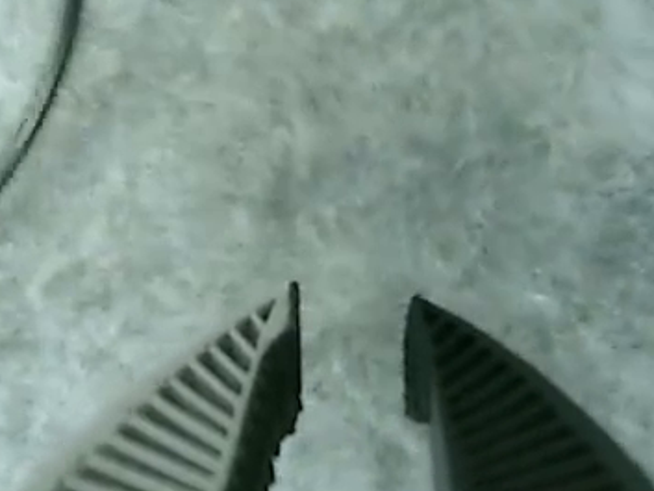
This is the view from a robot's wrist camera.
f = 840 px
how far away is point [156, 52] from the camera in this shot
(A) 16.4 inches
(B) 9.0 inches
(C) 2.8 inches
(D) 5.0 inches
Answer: (D)
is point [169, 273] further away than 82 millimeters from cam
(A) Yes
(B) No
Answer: (A)
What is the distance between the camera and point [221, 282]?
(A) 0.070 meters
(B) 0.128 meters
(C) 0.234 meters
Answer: (B)
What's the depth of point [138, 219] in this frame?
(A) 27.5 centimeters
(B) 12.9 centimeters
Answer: (B)
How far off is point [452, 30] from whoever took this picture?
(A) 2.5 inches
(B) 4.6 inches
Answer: (B)
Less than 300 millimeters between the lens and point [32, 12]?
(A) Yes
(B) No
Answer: (A)
